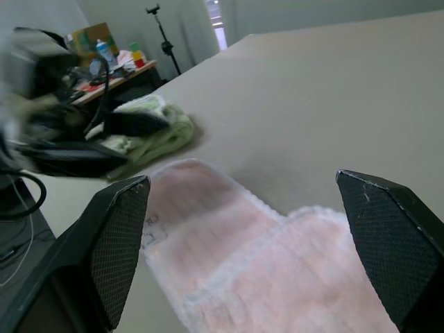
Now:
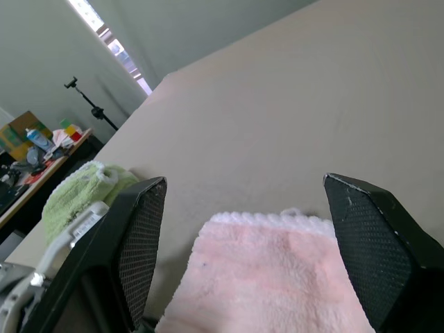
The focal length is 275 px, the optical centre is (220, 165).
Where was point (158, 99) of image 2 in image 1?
[233, 56]
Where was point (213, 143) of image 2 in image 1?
[277, 122]
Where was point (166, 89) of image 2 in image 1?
[244, 50]
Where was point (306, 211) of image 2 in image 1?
hidden
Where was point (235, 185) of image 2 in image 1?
[287, 172]
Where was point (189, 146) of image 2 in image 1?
[251, 116]
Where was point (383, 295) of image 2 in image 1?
on the gripper
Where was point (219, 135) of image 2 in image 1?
[286, 117]
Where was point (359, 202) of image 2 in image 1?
on the gripper
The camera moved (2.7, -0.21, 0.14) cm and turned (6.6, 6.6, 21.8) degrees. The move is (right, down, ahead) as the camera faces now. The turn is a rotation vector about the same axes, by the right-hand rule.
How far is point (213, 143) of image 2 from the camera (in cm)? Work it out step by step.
Same point in image 1: (277, 122)
Lens distortion: small
Without the rotation = (277, 122) rotated by (-6.6, -6.6, -21.8) degrees = (231, 142)
Disparity in x = 231 - 213 = 18 px
Pixels from centre = 231 - 220 = 11 px
Depth = (focal length * move right - pixels from centre * move ahead) / disparity = (275 * 2.7 - 11 * 0.14) / 18 = (742.5 - 1.54) / 18 = 740.96 / 18 = 41.2 cm
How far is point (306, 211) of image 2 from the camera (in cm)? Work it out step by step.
Same point in image 1: hidden, so can't triangulate
Depth ≈ 22.1 cm
